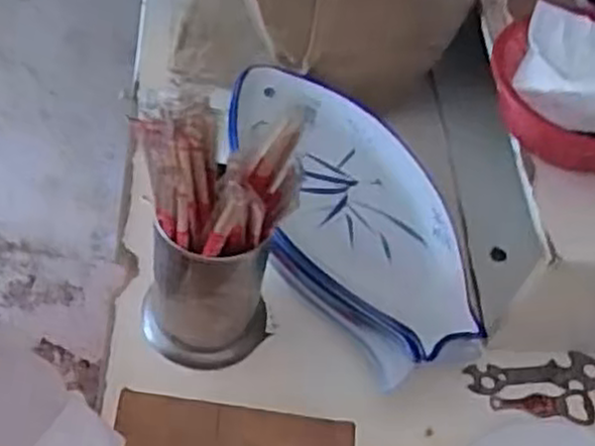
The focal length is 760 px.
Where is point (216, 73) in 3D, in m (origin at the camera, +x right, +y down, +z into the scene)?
(-0.097, -0.171, 0.900)

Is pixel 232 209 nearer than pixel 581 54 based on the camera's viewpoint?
Yes

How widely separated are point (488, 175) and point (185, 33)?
0.405 m

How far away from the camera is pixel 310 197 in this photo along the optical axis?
30.20 inches

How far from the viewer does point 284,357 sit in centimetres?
71.8

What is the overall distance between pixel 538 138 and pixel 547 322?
0.541 ft

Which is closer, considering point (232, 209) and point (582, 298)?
point (232, 209)

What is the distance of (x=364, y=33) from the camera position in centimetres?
87.1

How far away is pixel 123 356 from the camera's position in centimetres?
71.8

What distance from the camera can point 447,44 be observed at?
2.832 feet

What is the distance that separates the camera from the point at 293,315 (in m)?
0.736

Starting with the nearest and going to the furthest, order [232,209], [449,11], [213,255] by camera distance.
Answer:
1. [232,209]
2. [213,255]
3. [449,11]

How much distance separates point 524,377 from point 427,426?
116 mm

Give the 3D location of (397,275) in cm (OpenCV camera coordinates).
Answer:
(9.2, 5.2, 74.1)

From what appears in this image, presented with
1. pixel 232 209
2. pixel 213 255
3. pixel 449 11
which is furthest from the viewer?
pixel 449 11

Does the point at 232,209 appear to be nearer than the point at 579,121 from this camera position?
Yes

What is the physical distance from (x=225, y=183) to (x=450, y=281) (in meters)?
0.294

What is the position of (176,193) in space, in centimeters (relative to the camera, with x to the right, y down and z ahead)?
(-8.4, -2.0, 52.4)

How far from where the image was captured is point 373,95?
3.124 feet

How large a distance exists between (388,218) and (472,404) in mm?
193

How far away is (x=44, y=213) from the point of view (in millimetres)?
1850

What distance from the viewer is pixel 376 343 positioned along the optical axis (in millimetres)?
710

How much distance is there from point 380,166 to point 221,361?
0.261m
